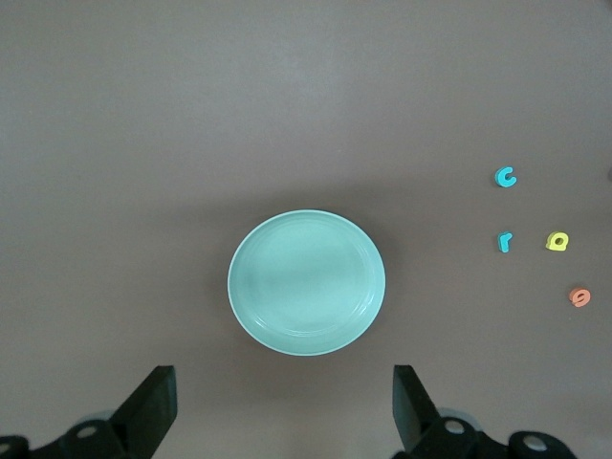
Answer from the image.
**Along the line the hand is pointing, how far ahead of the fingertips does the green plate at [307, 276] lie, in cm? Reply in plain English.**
To be level with the green plate at [307, 276], the gripper must still advance 31.7 cm.

